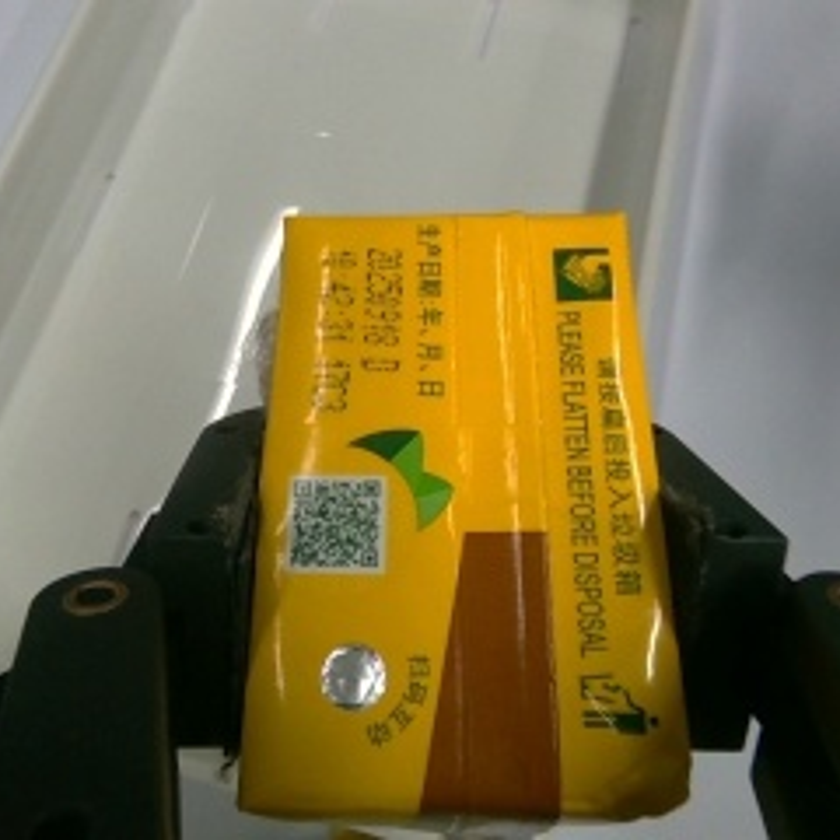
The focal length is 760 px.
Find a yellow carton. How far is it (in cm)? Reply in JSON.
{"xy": [463, 691], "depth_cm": 7.3}
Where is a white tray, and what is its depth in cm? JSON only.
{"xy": [225, 113], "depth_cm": 28.4}
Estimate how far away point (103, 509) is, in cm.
23.3
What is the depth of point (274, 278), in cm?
26.0
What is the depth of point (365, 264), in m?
0.092
